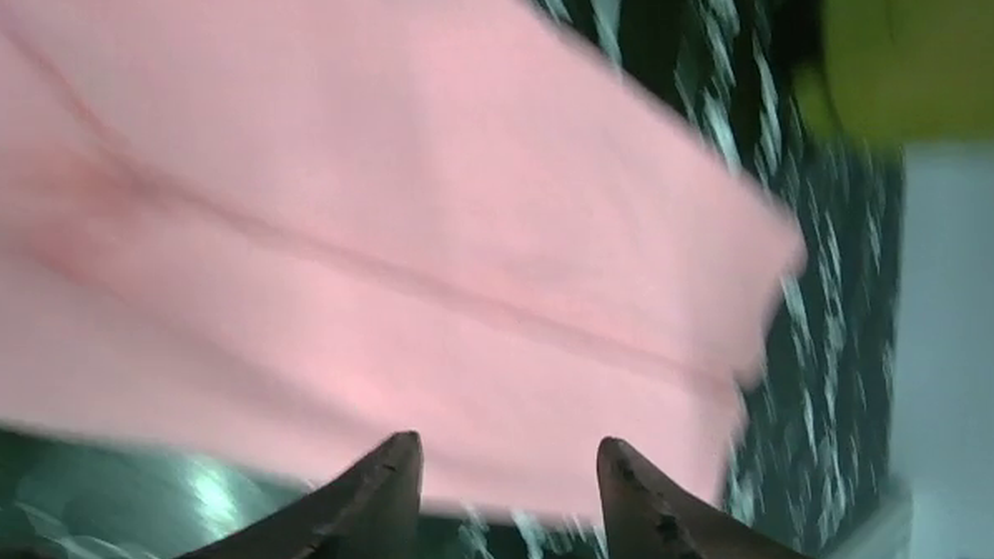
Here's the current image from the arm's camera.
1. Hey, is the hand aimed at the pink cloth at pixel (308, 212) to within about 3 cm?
No.
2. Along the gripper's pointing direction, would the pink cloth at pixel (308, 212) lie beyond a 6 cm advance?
Yes.
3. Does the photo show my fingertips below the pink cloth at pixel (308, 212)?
Yes.
